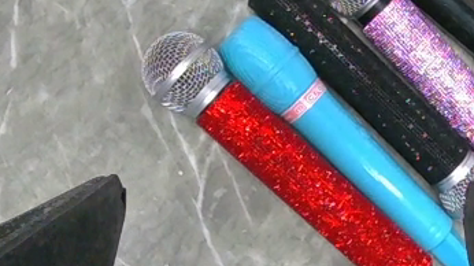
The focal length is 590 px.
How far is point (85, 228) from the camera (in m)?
0.124
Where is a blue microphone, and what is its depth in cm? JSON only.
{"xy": [267, 65], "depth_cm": 38.5}
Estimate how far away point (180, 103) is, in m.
0.372
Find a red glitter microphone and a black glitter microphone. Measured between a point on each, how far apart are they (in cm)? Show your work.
Red glitter microphone: at (191, 85), depth ~ 36.6 cm
Black glitter microphone: at (287, 4), depth ~ 40.3 cm
Difference in the image plane ~ 8.1 cm
Depth difference = 40.3 - 36.6 = 3.7 cm
Total distance = sqrt(difference in the image plane**2 + depth difference**2) = sqrt(8.1**2 + 3.7**2) = 8.9 cm
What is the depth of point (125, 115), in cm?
39.5
